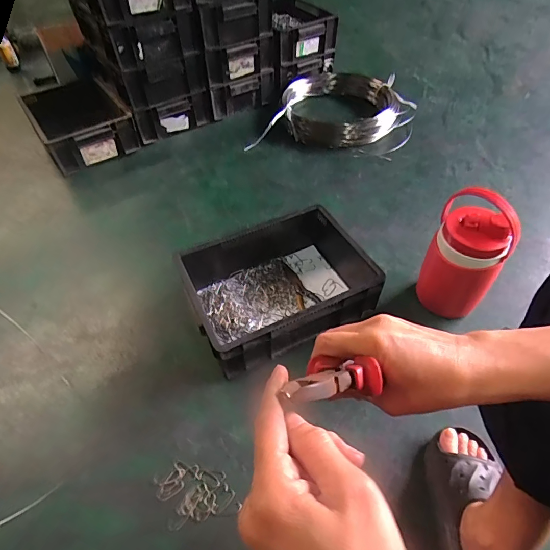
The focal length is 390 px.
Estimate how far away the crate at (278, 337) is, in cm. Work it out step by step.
Opposite edges: (200, 332), (368, 255)
True span ≈ 37.2 cm
Span in the image = sqrt((368 - 200)^2 + (332 - 255)^2) = 185 px
Depth = focal length * true span / span in the image = 390 * 37.2 / 185 = 78.4 cm
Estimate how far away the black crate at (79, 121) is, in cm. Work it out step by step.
Opposite edges: (39, 139), (126, 108)
True span ≈ 28.6 cm
Span in the image = sqrt((126 - 39)^2 + (139 - 108)^2) = 92 px
Depth = focal length * true span / span in the image = 390 * 28.6 / 92 = 121.2 cm
